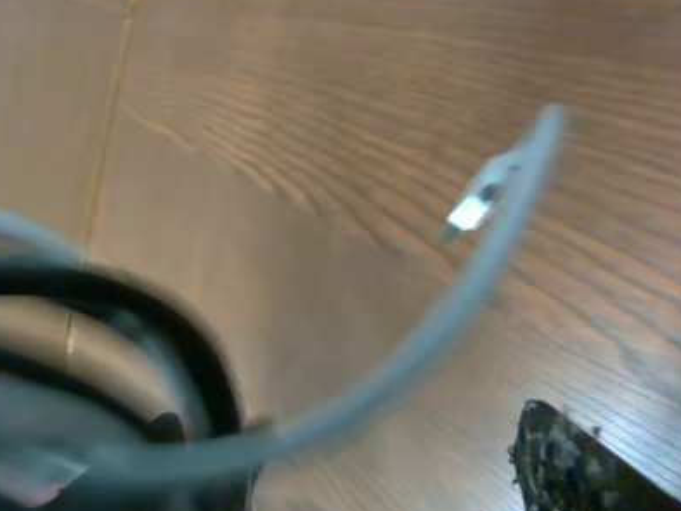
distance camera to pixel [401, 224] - 361 mm
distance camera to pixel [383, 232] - 373 mm
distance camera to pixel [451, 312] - 326 mm
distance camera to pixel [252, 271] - 492 mm
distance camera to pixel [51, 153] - 783 mm
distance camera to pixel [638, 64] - 256 mm
